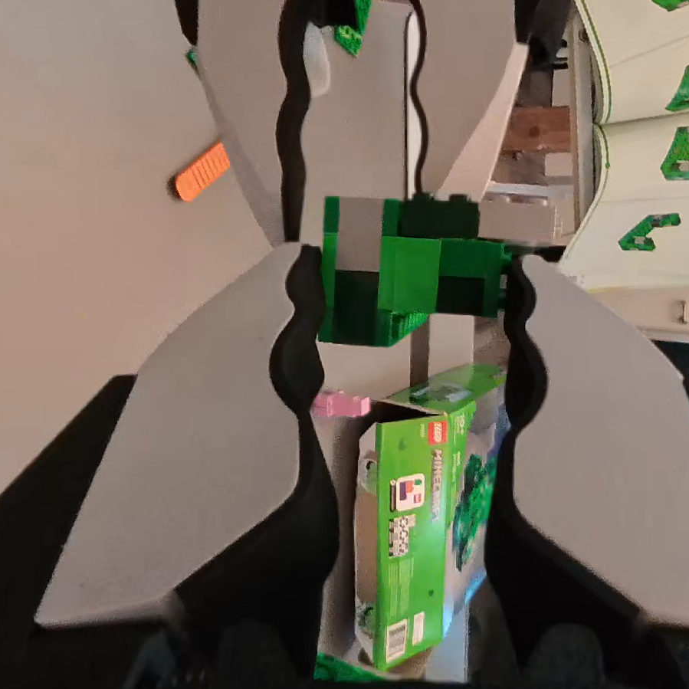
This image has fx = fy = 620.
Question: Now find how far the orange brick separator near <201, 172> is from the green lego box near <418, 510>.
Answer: roughly 0.342 m

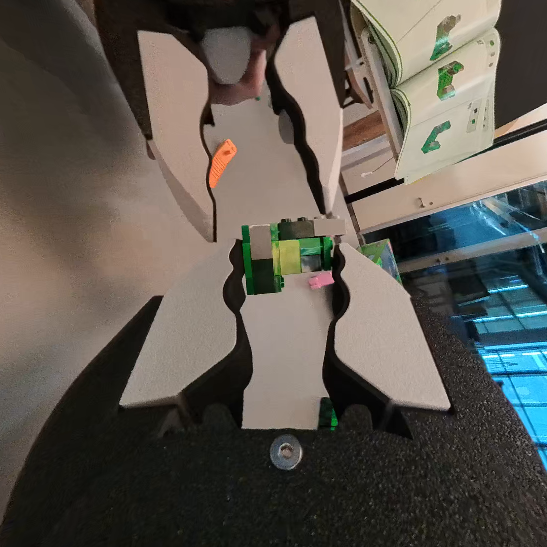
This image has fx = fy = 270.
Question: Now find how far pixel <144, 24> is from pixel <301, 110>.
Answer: roughly 0.073 m

